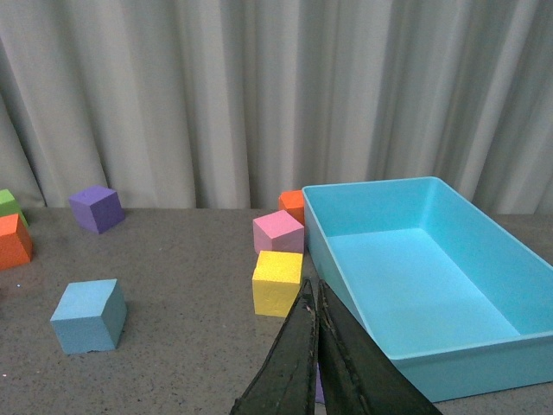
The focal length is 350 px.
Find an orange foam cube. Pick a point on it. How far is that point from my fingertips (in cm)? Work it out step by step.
Where the fingertips would meet: at (304, 289), depth ≈ 10.0 cm
Orange foam cube: at (15, 244), depth ≈ 53.0 cm
Forward = object depth − fingertip depth = 53.0 − 10.0 = 43.0 cm
Right of the fingertips ≈ -41.4 cm
Down from the fingertips ≈ 2.8 cm
Total distance = √(forward² + right² + down²) = √(43.0² + (-41.4)² + 2.8²) = 59.8 cm
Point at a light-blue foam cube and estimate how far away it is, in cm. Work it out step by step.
Position in the image: (87, 320)
Opposite edges: (50, 320), (125, 313)
Apparent span = √((125 − 50)² + (320 − 313)²) = 75 px
True span ≈ 8.4 cm
Distance = focal length × true span ÷ apparent span = 350 × 8.4 ÷ 75 = 39.2 cm
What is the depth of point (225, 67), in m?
0.563
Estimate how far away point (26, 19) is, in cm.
51.3
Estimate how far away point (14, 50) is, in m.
0.533
